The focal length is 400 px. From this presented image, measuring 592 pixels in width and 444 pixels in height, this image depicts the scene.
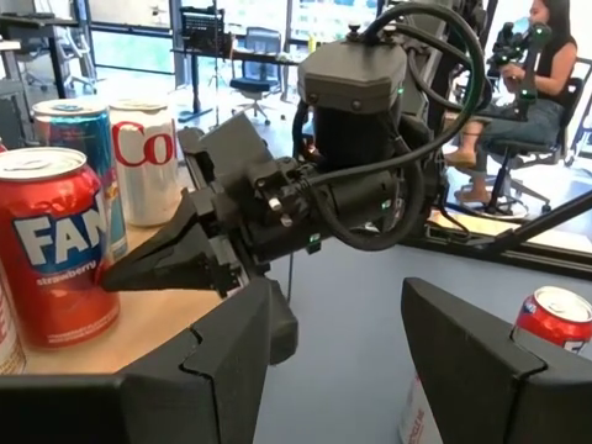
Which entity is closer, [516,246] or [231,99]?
[516,246]

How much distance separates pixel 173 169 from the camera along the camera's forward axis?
0.42 metres

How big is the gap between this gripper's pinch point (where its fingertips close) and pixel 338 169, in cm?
15.4

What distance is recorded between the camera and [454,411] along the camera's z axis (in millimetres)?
77

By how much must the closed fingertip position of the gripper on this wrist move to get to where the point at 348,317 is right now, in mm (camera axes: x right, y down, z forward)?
(60, 110, 432)

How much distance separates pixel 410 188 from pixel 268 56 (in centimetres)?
401.3

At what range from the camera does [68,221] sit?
236 mm

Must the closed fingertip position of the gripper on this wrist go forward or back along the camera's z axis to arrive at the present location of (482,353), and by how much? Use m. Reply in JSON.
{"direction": "back", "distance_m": 0.043}

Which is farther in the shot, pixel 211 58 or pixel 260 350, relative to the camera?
pixel 211 58

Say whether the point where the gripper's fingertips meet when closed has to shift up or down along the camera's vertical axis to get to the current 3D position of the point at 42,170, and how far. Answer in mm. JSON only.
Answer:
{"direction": "up", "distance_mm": 49}

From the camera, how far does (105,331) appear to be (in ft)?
0.95

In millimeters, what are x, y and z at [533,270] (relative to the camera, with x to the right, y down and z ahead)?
(410, 84, 681)

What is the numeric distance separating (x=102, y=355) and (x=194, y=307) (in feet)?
0.25

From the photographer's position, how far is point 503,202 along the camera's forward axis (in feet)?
8.85

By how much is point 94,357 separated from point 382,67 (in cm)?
25.7

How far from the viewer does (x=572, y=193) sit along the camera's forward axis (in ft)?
10.32

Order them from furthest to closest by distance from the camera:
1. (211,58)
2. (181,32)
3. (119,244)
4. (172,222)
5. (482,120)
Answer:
(211,58) > (181,32) > (482,120) > (119,244) > (172,222)

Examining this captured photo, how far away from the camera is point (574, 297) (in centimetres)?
40.3

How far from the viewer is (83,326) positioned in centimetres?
26.5

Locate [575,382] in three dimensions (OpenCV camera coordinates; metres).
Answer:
(0.035, 0.020, 0.049)

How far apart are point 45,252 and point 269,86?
4256 millimetres

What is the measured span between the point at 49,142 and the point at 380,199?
245 millimetres

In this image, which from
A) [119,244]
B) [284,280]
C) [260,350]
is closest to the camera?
[260,350]

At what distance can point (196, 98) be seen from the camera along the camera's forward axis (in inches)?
174.00

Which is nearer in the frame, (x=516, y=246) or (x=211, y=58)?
(x=516, y=246)

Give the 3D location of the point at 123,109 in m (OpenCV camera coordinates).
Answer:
(-0.161, -0.105, 0.373)

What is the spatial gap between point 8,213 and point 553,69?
8.510 ft
